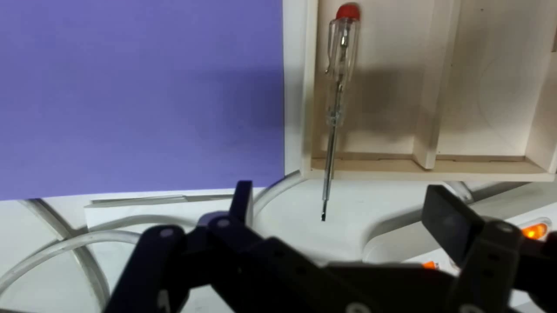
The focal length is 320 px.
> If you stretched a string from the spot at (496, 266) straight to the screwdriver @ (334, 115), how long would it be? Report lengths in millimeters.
Approximately 140 millimetres
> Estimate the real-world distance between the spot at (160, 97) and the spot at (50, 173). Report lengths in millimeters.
Approximately 104 millimetres
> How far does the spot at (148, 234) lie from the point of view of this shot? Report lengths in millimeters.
Approximately 106 millimetres
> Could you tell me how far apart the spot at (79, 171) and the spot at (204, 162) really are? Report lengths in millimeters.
Approximately 94 millimetres
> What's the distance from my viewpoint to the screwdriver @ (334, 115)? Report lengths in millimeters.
Approximately 213 millimetres
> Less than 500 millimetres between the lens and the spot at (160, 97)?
Yes
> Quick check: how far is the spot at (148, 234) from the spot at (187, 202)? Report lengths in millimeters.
Approximately 147 millimetres
